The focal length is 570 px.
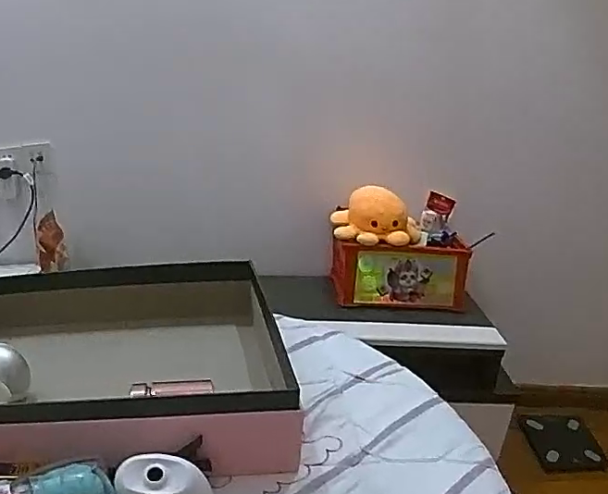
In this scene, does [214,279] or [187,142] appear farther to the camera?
[187,142]

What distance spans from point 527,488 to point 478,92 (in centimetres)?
104.0

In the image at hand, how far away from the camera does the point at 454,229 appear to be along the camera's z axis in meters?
1.59

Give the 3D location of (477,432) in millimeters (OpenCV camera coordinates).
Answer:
(446, 421, 1322)

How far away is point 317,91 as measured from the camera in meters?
1.45

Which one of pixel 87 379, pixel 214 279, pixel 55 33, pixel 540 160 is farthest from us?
pixel 540 160

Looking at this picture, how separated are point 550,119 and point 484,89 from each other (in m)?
0.22

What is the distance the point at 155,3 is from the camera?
4.394 feet

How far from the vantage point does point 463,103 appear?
4.897 ft

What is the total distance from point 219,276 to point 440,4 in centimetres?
120.7

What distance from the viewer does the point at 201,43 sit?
54.47 inches

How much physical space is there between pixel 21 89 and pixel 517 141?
1338mm

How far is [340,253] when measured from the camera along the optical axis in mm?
1395

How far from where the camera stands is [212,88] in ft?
4.66

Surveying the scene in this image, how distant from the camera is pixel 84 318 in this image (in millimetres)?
517

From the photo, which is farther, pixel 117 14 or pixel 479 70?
pixel 479 70

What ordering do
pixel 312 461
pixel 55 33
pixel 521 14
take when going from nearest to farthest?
pixel 312 461, pixel 55 33, pixel 521 14

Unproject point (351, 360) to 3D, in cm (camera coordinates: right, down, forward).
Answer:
(4.1, 9.4, 48.3)

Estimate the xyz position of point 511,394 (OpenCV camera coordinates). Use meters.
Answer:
(0.519, 0.318, 1.300)

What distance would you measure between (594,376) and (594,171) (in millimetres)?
683

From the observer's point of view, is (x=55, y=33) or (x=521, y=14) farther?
(x=521, y=14)

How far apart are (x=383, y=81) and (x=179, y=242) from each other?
0.70m

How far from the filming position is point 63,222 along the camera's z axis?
1467 millimetres
